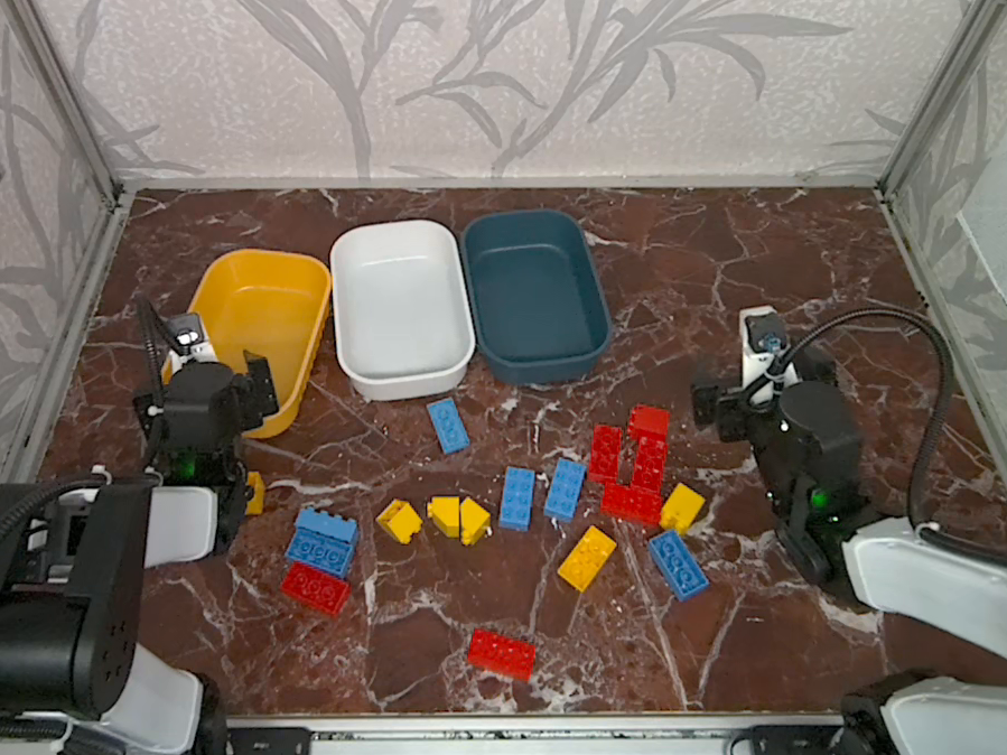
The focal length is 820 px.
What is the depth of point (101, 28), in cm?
106.4
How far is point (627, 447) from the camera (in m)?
0.96
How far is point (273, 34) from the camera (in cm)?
107.5
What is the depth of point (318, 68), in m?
1.12
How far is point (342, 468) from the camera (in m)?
0.94
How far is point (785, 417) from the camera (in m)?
0.68
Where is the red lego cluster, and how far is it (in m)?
(639, 500), 0.902 m
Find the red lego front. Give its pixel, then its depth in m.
(487, 651), 0.805 m
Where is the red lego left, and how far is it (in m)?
(322, 590), 0.838 m
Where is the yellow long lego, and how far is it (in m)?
(591, 550), 0.870 m
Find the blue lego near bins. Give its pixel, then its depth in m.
(447, 419), 0.982 m
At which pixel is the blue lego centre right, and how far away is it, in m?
(562, 495), 0.910 m
